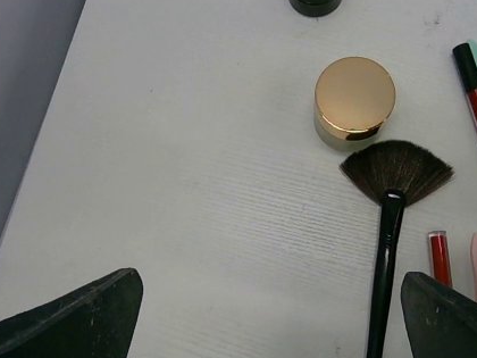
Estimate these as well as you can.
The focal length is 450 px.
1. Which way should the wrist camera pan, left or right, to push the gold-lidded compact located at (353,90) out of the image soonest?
left
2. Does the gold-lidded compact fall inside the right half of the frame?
yes
